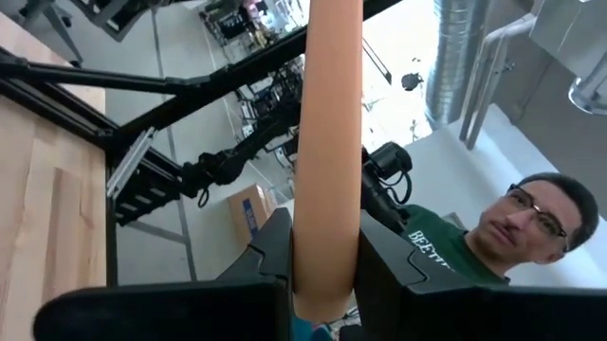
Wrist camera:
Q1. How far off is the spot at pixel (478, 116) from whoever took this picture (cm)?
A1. 351.7 cm.

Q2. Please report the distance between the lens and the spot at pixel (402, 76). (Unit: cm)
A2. 461.1 cm.

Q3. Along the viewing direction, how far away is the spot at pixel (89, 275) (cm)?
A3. 46.0 cm.

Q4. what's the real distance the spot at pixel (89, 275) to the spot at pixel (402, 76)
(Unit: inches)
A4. 189.0 in.

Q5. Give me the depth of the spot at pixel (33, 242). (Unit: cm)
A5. 40.7 cm.

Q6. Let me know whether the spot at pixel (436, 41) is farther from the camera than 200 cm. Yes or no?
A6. Yes.

